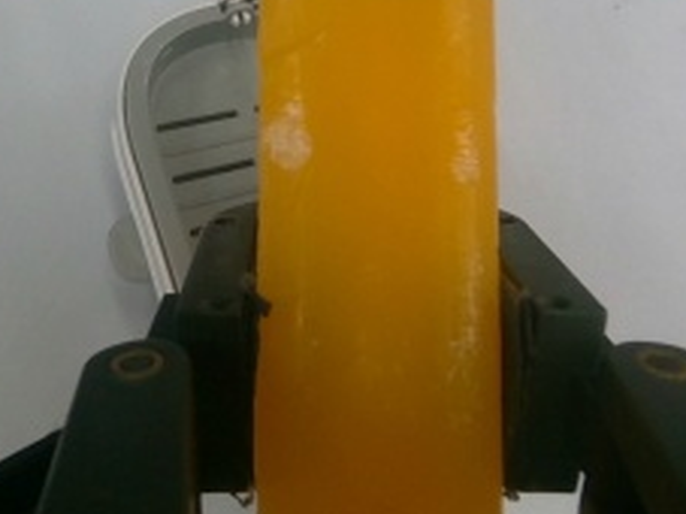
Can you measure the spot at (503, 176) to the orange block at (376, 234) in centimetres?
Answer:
Roughly 17.2 cm
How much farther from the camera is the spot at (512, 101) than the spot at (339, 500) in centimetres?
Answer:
Roughly 16.6 cm
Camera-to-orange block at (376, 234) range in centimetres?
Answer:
Roughly 8.3 cm
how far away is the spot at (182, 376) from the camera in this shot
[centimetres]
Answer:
Roughly 6.9 cm
